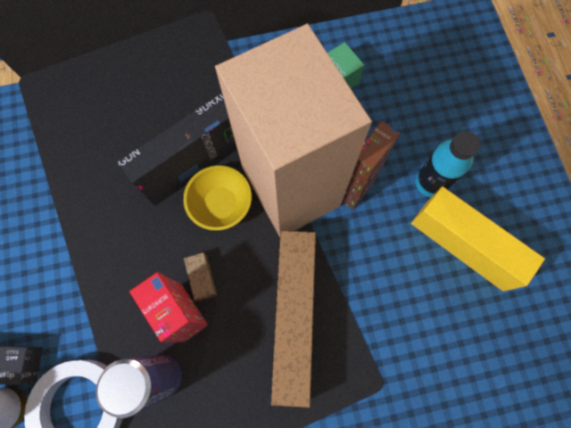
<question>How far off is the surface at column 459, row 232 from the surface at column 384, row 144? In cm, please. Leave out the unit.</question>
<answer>15.7</answer>
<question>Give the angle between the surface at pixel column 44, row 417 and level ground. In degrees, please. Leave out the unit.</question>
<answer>89</answer>
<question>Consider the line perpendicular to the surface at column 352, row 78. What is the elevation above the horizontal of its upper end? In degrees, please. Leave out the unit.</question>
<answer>1</answer>
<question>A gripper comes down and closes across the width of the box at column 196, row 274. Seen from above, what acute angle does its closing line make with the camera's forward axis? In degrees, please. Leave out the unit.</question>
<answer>73</answer>
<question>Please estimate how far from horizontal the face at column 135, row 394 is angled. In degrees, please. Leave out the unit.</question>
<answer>0</answer>
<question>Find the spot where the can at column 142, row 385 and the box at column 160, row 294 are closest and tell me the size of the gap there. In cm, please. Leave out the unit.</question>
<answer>2.4</answer>
